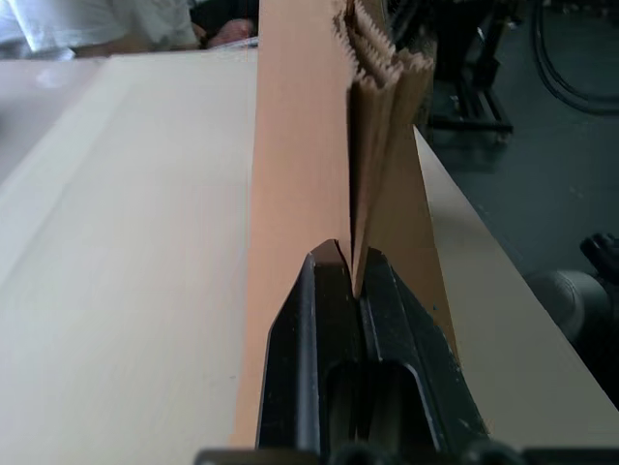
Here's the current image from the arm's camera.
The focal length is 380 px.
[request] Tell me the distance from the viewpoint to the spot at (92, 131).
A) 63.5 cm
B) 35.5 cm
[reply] B
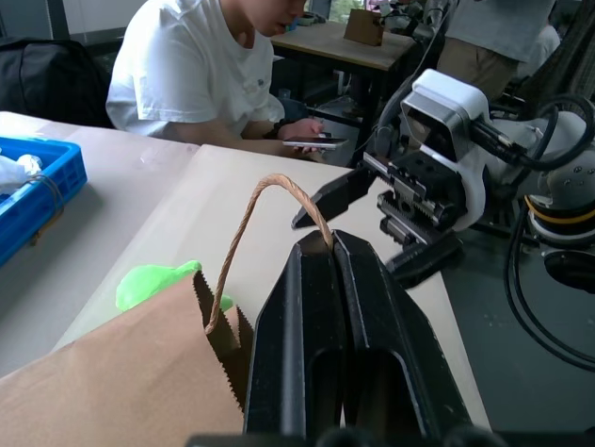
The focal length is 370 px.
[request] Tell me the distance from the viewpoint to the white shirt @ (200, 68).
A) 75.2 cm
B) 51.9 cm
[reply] A
